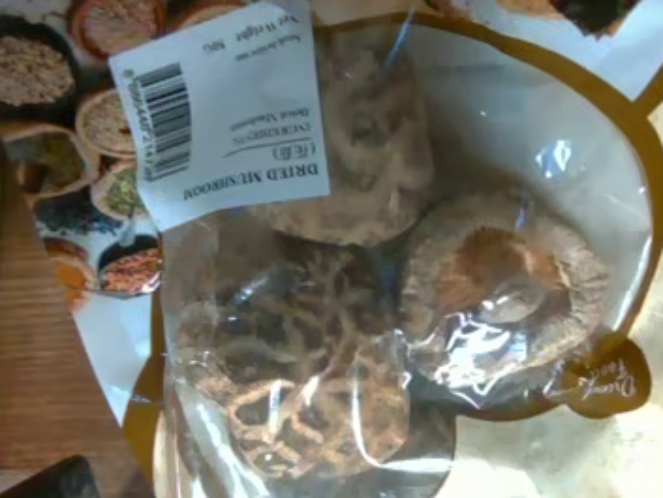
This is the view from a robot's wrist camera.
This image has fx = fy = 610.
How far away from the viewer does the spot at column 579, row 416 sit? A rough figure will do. 0.14 metres
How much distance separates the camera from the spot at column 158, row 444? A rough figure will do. 0.14 metres
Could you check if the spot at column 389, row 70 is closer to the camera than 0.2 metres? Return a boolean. True
